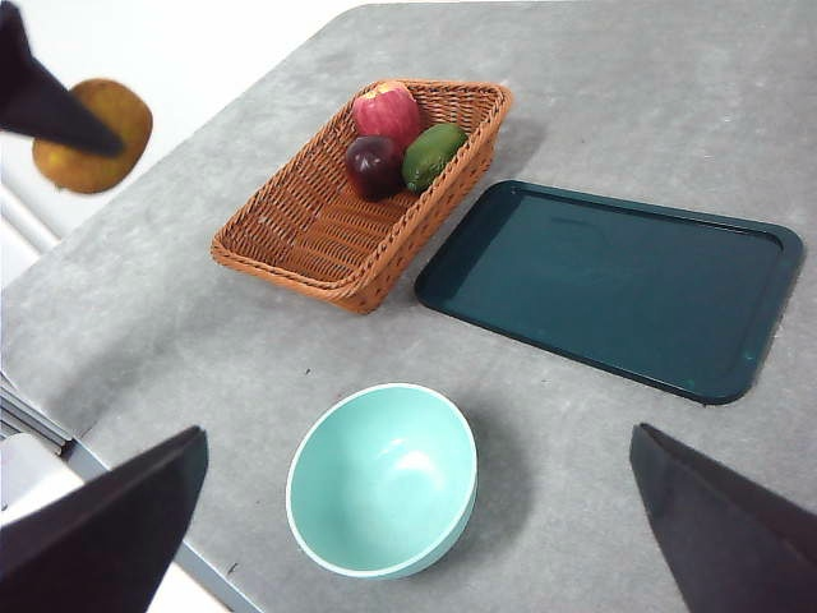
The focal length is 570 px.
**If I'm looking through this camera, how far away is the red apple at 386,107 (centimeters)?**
The depth is 58.2 cm.

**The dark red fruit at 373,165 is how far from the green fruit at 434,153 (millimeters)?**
roughly 61 mm

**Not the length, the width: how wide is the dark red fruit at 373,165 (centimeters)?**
The dark red fruit at 373,165: about 5.4 cm.

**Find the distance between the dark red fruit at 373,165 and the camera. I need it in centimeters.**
Roughly 55.2 cm.

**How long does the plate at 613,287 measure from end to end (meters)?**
It measures roughly 0.269 m.

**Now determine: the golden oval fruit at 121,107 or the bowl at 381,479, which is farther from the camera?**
Probably the bowl.

